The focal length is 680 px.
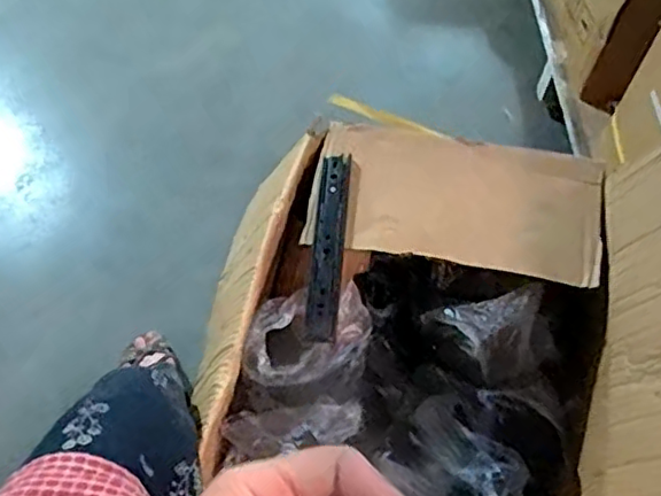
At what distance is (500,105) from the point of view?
1.599 meters

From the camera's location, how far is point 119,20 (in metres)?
1.610

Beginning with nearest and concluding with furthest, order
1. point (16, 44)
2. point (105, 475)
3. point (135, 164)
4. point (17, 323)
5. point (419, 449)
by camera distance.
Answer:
point (105, 475)
point (419, 449)
point (17, 323)
point (135, 164)
point (16, 44)

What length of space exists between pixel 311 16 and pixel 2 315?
102.7 centimetres

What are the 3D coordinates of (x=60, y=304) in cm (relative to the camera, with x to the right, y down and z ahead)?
(-48.5, 10.2, 121.9)

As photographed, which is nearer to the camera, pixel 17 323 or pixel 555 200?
pixel 555 200

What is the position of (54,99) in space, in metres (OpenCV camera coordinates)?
(-0.576, -0.310, 1.419)

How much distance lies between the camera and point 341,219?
756 millimetres

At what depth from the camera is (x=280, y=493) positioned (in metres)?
0.291

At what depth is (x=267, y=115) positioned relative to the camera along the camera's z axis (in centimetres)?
147.0

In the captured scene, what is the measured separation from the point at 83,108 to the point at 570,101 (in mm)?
1002

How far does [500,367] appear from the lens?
2.413 ft

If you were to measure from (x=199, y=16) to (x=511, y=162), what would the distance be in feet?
3.638

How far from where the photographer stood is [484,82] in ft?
5.411

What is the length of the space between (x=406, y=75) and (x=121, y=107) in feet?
2.244

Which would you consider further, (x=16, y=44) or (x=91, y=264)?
(x=16, y=44)

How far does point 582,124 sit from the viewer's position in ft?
4.420

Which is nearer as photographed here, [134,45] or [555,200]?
[555,200]

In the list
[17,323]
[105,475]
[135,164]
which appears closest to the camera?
[105,475]

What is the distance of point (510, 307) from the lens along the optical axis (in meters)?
0.717

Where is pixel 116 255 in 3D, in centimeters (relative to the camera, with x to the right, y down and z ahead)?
(-39.7, 1.4, 126.0)

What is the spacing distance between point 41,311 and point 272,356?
0.679 meters

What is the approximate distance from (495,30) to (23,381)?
1363mm
